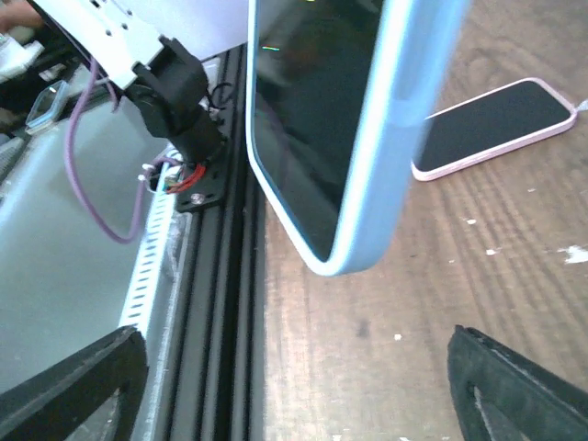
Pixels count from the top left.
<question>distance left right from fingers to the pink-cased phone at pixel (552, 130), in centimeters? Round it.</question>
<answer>right: 23cm</answer>
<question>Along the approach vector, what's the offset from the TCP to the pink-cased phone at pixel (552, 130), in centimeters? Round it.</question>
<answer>roughly 26cm</answer>
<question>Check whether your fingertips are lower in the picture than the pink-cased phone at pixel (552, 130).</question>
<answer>yes</answer>
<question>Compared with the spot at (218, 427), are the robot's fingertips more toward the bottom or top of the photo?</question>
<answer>top</answer>
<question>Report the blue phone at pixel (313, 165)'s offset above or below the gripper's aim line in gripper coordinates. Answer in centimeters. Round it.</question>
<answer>up: 5cm</answer>
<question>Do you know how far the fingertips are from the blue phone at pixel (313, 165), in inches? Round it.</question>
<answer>roughly 2in</answer>
